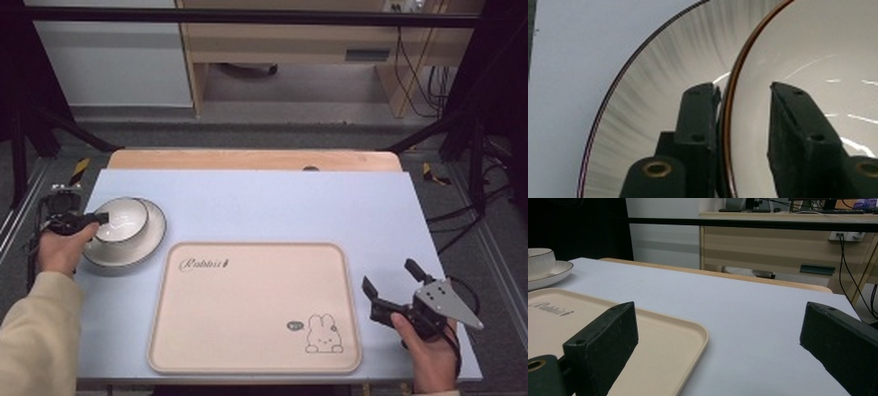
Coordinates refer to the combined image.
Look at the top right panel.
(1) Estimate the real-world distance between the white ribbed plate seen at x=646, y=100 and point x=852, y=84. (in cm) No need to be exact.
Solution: I get 8 centimeters.
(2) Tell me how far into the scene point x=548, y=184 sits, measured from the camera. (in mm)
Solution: It's roughly 141 millimeters from the lens.
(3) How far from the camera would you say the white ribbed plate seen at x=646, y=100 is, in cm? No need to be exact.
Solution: 14 centimeters or so.
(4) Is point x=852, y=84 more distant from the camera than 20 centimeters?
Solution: No.
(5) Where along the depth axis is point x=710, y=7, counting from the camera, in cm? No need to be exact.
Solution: It's about 15 centimeters away.
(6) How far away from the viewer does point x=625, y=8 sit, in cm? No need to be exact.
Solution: That's 18 centimeters.
